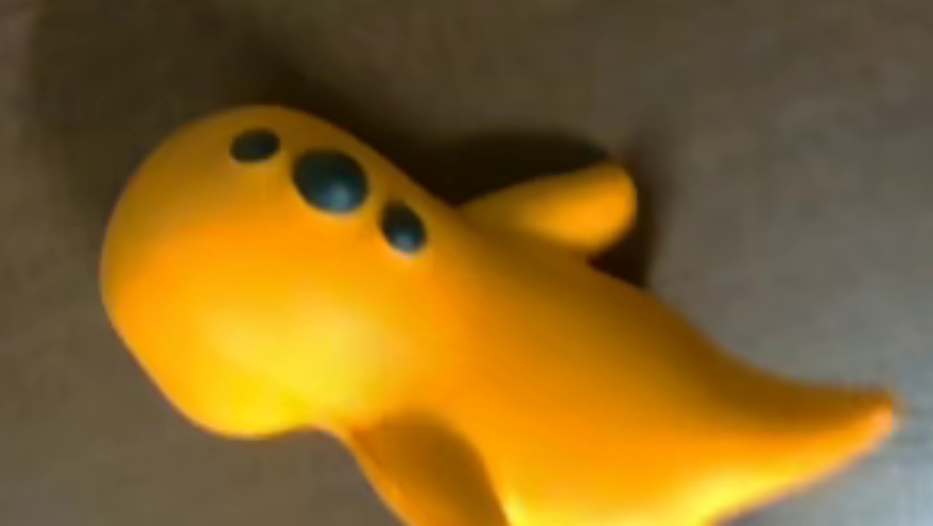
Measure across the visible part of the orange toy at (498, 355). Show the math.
Physical size ≈ 12.1 cm
Endpoints: (172, 137), (730, 511)
Size in the image = √((730 - 172)² + (511 - 137)²) = 672 px
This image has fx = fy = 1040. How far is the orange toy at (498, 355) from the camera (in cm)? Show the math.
Depth = focal length × physical size / size in the image = 1040 × 12.1 / 672 = 18.7 cm
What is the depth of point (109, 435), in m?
0.257
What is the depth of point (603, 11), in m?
0.222
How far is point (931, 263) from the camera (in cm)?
23.7
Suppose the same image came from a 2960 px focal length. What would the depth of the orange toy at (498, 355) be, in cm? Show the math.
Depth = focal length × physical size / size in the image = 2960 × 12.1 / 672 = 53.3 cm
